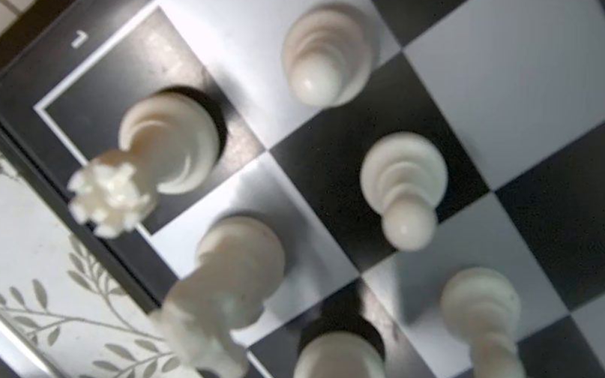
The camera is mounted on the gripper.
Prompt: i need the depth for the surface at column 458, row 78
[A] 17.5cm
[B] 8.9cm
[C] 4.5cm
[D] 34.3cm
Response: B

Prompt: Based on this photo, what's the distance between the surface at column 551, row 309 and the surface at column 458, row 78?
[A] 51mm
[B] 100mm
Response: A

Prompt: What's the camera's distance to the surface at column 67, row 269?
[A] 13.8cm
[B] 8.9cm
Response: A

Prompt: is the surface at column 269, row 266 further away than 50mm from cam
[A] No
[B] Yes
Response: B

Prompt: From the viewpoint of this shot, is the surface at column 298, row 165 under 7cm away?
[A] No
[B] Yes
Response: A

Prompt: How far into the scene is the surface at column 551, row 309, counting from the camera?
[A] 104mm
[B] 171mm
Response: A

